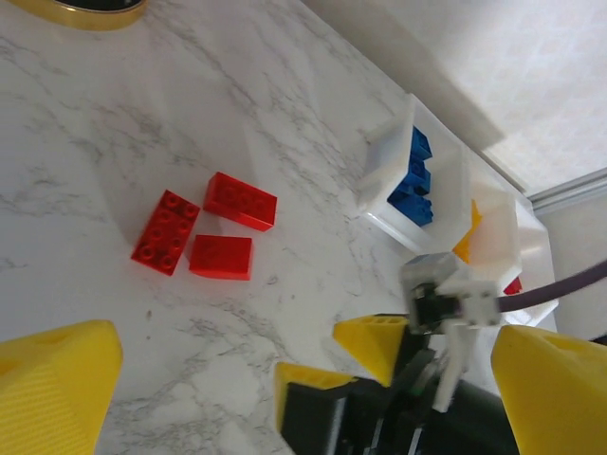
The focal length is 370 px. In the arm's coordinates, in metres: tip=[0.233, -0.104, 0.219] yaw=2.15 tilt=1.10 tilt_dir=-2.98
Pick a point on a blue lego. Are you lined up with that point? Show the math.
Blue lego: at (420, 146)
Spot straight below the gripper: (109, 372)
Gap right in the picture: about 0.289 m
Gap up in the picture: about 0.279 m
Picture right, in the arm's axes = (cos(yaw), sin(yaw)) = (cos(2.15), sin(2.15)) = (-0.547, 0.837)
Picture up, in the arm's axes = (-sin(yaw), cos(yaw)) = (-0.837, -0.547)
Move = gap right * picture right + gap up * picture up = 0.289 * (-0.547, 0.837) + 0.279 * (-0.837, -0.547) = (-0.392, 0.089) m
Goal = tip + move = (0.233, -0.104) + (-0.392, 0.089) = (-0.159, -0.015) m
Length of the move = sqrt((-0.392)^2 + 0.089^2) = 0.402 m
Lined up (within 0.02 m)? 0.402 >= 0.02, so no
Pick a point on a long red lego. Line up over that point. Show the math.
Long red lego: at (161, 245)
Spot straight below the gripper: (109, 372)
Gap right in the picture: about 0.013 m
Gap up in the picture: about 0.089 m
Picture right, in the arm's axes = (cos(yaw), sin(yaw)) = (cos(2.15), sin(2.15)) = (-0.547, 0.837)
Picture up, in the arm's axes = (-sin(yaw), cos(yaw)) = (-0.837, -0.547)
Move = gap right * picture right + gap up * picture up = 0.013 * (-0.547, 0.837) + 0.089 * (-0.837, -0.547) = (-0.082, -0.038) m
Goal = tip + move = (0.233, -0.104) + (-0.082, -0.038) = (0.151, -0.142) m
Length of the move = sqrt((-0.082)^2 + (-0.038)^2) = 0.090 m
Lined up before the move (within 0.02 m)? 0.090 >= 0.02, so no
